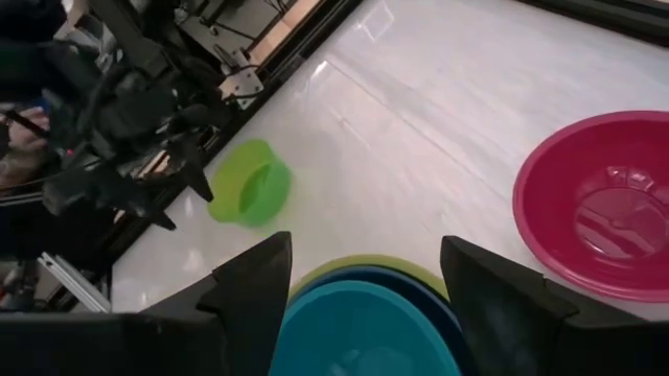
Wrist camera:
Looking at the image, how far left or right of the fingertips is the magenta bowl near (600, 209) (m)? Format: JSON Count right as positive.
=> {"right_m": 0.172}
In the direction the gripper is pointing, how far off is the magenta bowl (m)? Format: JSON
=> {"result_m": 0.116}
